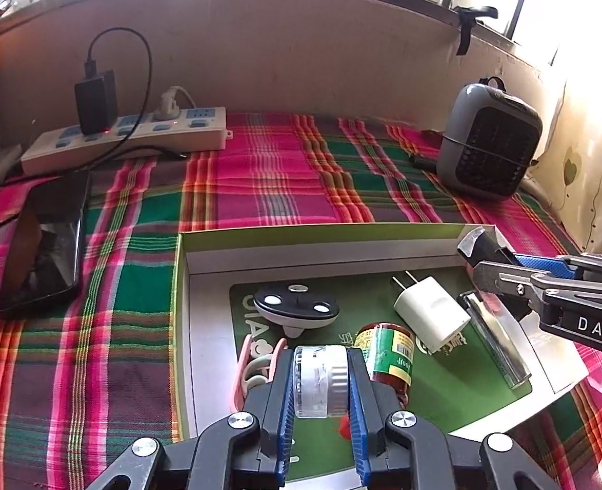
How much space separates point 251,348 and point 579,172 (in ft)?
2.055

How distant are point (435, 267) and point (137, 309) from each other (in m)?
0.213

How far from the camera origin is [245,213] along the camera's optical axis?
24.9 cm

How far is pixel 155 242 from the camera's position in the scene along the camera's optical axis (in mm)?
212

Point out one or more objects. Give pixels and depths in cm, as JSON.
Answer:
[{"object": "pink plastic clip", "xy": [243, 362], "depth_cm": 14.1}]

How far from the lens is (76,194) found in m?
0.230

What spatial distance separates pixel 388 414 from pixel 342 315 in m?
0.112

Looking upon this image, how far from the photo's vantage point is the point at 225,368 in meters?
0.153

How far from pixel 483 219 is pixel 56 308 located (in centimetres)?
39.4

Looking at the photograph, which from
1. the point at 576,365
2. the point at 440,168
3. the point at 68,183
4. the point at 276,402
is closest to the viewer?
the point at 276,402

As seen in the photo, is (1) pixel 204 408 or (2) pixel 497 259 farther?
(2) pixel 497 259

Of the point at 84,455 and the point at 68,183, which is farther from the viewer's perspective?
the point at 68,183

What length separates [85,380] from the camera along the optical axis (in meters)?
0.133

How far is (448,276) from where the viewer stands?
0.226 meters

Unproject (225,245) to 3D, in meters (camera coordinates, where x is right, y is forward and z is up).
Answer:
(-0.045, 0.186, 0.000)

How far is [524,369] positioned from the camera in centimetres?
16.0

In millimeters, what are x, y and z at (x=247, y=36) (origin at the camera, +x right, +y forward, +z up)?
(-72, 347, 275)

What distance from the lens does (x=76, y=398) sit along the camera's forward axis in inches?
4.88
